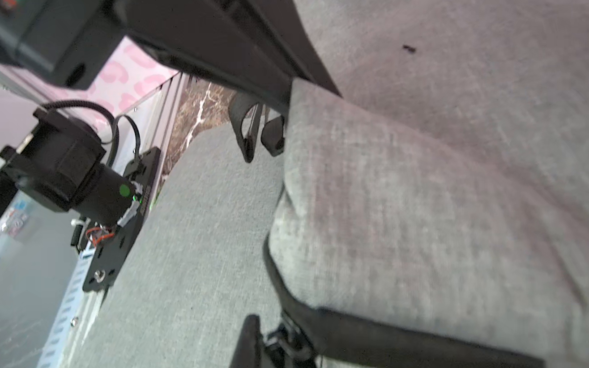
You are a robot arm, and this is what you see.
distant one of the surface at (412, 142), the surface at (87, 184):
The surface at (87, 184).
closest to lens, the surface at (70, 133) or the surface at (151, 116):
The surface at (70, 133).
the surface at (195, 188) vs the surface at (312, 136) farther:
The surface at (195, 188).
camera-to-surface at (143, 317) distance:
0.24 m.
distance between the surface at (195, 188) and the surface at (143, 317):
0.11 m.
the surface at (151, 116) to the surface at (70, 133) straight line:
0.24 m.
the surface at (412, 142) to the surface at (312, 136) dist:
0.03 m.
